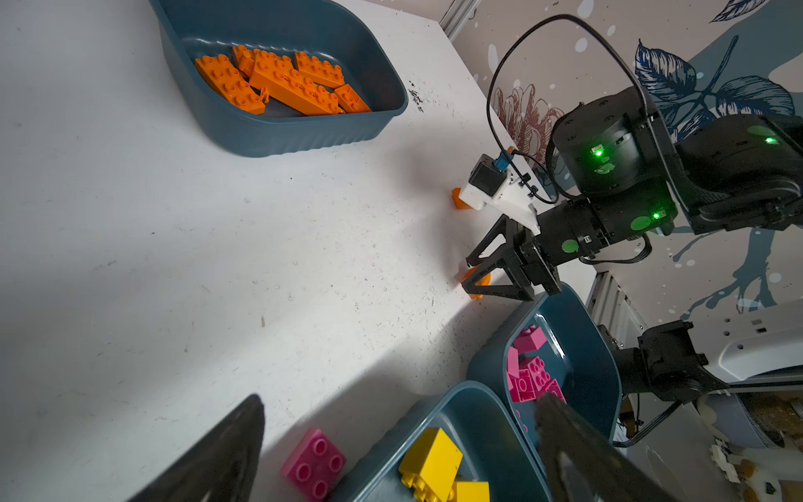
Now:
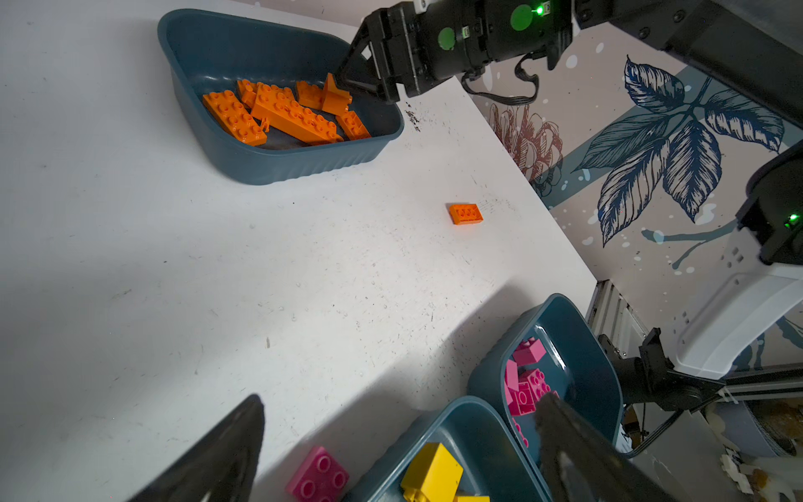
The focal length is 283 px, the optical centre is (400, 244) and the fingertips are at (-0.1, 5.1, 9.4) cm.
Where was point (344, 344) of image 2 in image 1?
[343, 325]
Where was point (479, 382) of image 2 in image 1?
[479, 368]
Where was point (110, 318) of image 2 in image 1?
[94, 290]
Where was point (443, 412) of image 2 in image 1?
[444, 397]
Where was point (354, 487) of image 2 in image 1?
[351, 471]
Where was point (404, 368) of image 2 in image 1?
[404, 352]
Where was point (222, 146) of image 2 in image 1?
[216, 113]
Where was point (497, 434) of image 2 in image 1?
[497, 420]
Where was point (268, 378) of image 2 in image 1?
[263, 358]
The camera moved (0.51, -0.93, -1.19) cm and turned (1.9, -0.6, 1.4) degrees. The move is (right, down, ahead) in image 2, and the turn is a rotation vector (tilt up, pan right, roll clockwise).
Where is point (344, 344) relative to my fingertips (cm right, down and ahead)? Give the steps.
Same point in image 1: (343, 325)
Lens distortion: small
Without the rotation = (343, 325) rotated by (-1.9, 0.6, -1.4) degrees = (348, 336)
Disparity in y = 336 - 344 = -8 px, too small to triangulate
Depth by eye ≈ 27.8 cm
Right of the camera ≈ -5.4 cm
Down from the camera ≈ 9.1 cm
From the fingertips = (right, down, depth) - fingertips = (-5.4, 9.1, 27.8) - (-0.1, 5.1, 9.4) = (-5.3, 4.0, 18.4) cm
Is that point where the fingertips would close? no
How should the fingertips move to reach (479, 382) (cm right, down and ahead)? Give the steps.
Same point in image 1: (479, 368)
Lens distortion: small
Without the rotation = (479, 368) rotated by (-1.9, 0.6, -1.4) degrees = (487, 378)
Disparity in x = 487 - 479 = 8 px, too small to triangulate
Depth by eye ≈ 31.3 cm
Right of the camera ≈ 8.8 cm
Down from the camera ≈ 14.2 cm
From the fingertips = (right, down, depth) - fingertips = (8.8, 14.2, 31.3) - (-0.1, 5.1, 9.4) = (8.9, 9.1, 21.9) cm
Is that point where the fingertips would close? no
